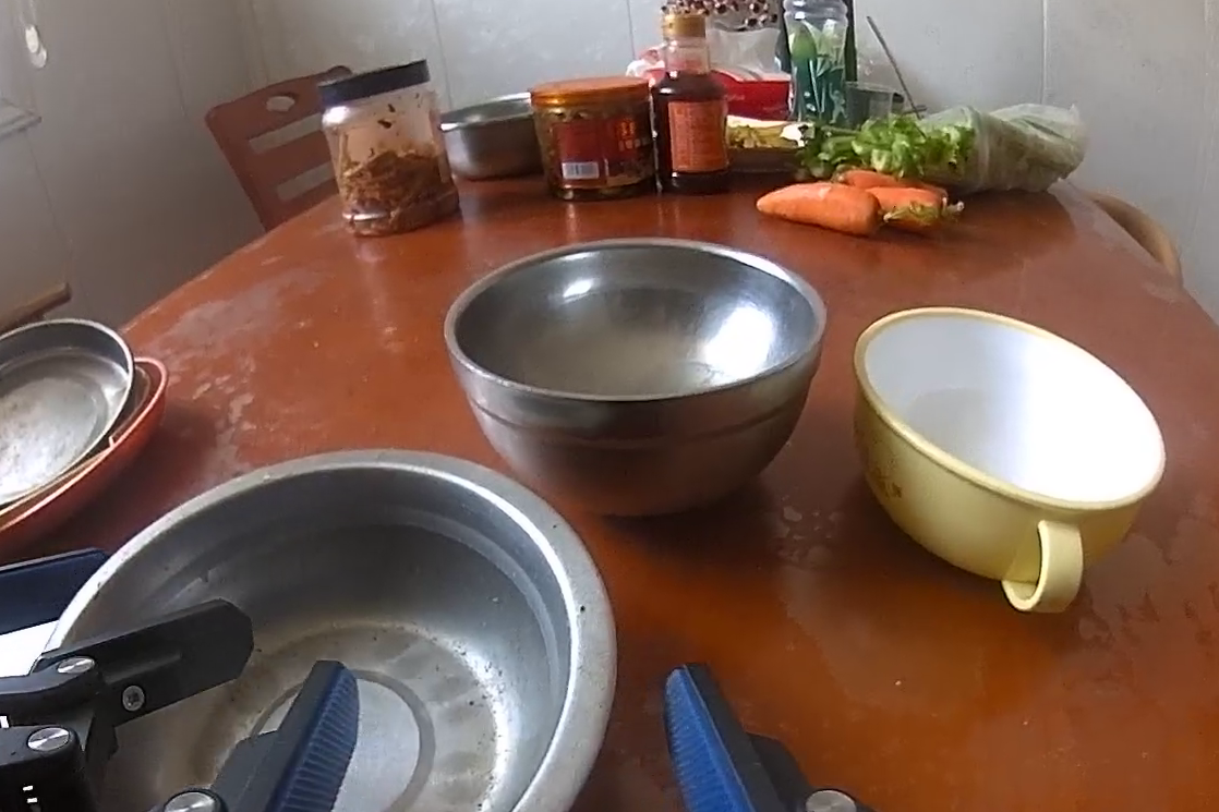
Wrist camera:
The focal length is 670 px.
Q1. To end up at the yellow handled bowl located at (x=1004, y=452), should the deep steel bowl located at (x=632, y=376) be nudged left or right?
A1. Right

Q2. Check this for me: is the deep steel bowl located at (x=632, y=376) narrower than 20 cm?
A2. Yes

